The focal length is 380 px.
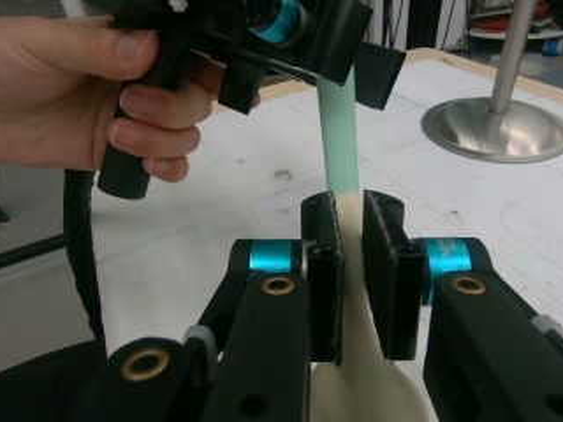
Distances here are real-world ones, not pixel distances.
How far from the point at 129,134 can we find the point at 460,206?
9.57 inches

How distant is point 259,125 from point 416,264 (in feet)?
1.31

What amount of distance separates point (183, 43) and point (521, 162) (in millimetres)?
310

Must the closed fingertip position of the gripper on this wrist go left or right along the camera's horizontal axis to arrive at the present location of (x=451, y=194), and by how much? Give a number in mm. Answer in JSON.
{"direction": "right", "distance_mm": 126}

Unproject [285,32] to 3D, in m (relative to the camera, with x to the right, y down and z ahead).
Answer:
(0.002, -0.056, 0.119)

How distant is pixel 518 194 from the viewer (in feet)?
0.99

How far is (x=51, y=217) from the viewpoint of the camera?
1.57 m

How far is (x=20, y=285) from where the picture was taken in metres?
1.27

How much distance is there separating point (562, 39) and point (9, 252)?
3.25m

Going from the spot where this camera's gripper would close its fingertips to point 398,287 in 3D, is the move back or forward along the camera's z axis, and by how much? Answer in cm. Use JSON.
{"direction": "back", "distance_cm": 3.7}

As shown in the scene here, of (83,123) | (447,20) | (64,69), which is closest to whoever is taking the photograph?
(64,69)

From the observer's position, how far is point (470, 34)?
240.7cm

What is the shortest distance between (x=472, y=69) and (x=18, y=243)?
157.6 centimetres

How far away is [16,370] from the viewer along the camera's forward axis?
1.075ft

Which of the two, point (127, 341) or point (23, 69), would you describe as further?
point (127, 341)

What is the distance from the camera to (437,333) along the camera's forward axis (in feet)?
0.23

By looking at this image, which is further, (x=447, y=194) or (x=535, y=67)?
(x=535, y=67)

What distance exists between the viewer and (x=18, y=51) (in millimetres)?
182

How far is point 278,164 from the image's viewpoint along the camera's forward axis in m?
0.38

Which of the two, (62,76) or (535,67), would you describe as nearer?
(62,76)

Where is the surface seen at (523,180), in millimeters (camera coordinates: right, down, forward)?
(209, -27, 314)

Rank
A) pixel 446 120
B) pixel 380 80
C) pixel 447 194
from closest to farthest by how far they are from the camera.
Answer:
pixel 380 80, pixel 447 194, pixel 446 120

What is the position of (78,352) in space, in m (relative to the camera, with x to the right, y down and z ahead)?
(-0.166, 0.116, 0.324)

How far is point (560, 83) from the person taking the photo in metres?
2.04

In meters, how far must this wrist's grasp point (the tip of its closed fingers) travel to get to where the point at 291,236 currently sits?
0.18

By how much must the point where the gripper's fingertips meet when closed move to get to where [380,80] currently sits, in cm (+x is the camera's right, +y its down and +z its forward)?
(2.3, -5.9, 3.9)

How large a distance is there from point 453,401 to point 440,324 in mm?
13
